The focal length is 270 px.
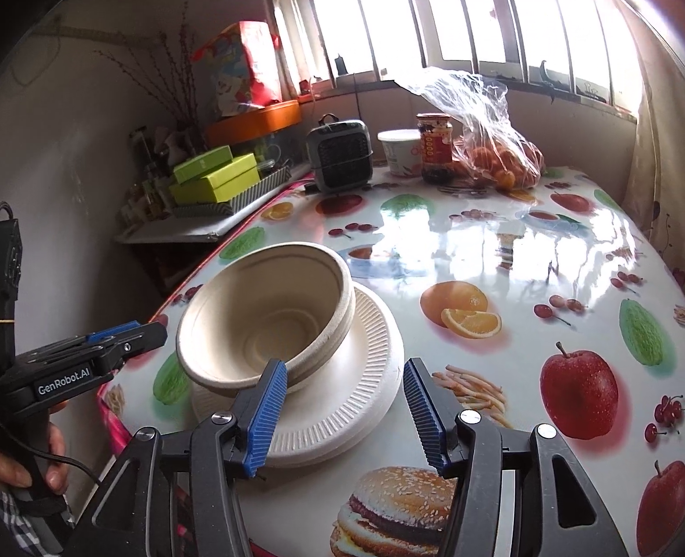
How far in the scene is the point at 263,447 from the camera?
7.5 cm

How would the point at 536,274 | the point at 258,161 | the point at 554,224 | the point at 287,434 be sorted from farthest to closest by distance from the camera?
the point at 258,161 > the point at 554,224 > the point at 536,274 > the point at 287,434

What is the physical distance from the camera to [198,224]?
0.598 m

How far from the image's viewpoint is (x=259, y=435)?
74 millimetres

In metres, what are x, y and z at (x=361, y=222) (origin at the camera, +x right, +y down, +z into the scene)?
(0.027, -0.083, 0.394)

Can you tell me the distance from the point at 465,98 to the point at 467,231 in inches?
12.94

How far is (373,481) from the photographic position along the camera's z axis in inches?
5.24

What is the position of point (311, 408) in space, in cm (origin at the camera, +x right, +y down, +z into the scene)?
(-2.2, 8.9, 17.0)

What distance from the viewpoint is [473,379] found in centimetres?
17.4

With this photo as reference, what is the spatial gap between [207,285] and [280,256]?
6.6cm

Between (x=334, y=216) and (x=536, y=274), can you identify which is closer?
(x=536, y=274)

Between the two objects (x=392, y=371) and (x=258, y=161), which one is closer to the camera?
(x=392, y=371)

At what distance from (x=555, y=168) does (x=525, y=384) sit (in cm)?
61.5

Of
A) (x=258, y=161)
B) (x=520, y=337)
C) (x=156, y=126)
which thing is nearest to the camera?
(x=520, y=337)

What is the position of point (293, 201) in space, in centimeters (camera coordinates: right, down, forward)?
(-9.6, -15.3, 51.9)

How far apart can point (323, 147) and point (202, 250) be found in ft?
2.531

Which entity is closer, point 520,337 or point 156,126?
point 520,337

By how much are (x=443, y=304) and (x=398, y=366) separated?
0.291 feet

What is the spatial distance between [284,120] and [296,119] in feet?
0.201

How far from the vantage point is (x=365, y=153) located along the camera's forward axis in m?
0.472

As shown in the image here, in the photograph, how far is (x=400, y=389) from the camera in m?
0.183

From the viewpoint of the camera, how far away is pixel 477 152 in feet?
1.404

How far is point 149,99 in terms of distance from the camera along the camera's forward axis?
708mm
